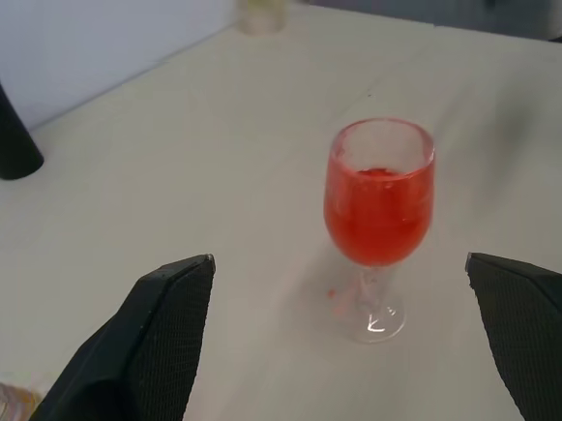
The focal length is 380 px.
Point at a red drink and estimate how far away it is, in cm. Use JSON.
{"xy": [377, 207], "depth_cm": 20.4}
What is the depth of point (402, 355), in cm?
30.2
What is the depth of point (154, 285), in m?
0.075
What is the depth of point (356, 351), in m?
0.307
